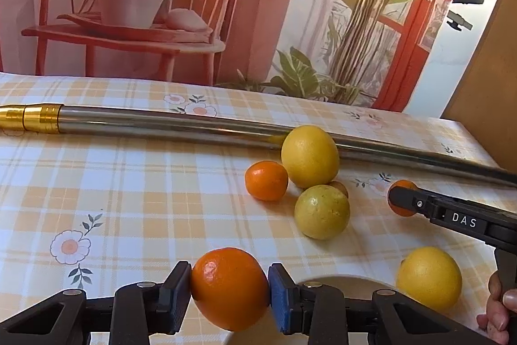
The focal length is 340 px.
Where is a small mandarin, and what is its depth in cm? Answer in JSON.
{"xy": [265, 180], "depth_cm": 28.8}
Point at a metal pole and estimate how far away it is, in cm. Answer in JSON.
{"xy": [154, 122], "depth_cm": 32.2}
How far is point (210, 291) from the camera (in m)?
0.135
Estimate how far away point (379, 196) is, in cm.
34.8
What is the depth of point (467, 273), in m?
0.286
